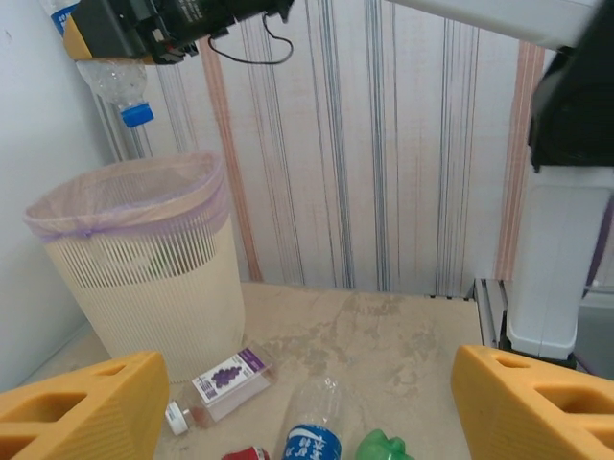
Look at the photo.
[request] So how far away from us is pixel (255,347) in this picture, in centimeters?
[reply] 63.1 centimeters
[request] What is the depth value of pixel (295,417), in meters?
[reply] 0.493 meters
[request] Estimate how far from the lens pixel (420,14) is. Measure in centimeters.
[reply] 55.5 centimeters
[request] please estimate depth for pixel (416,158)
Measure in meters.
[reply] 0.652 meters
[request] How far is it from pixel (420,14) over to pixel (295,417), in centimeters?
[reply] 60.4 centimeters
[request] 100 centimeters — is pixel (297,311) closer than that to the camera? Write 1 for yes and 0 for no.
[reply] 1
